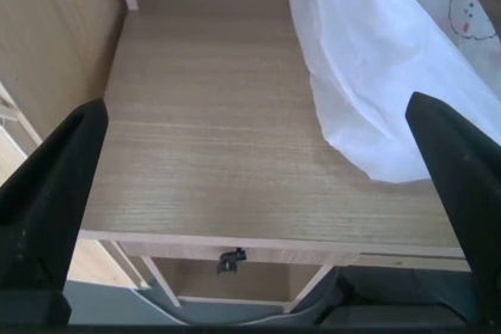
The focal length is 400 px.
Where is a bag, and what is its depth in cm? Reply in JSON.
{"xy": [398, 60], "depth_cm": 36.7}
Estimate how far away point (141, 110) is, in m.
0.47
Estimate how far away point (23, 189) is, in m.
0.09
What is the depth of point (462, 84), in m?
0.36
